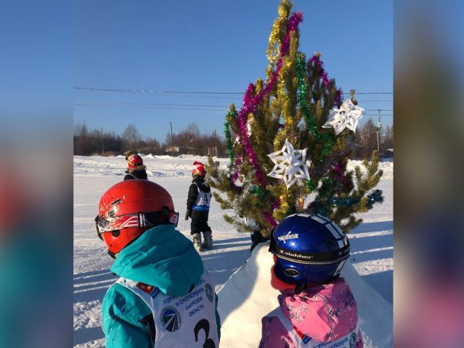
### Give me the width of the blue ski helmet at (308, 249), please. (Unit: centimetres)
25

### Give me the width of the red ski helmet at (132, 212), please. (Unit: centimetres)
18

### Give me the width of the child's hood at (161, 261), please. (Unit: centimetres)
27

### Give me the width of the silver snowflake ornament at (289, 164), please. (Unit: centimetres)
24

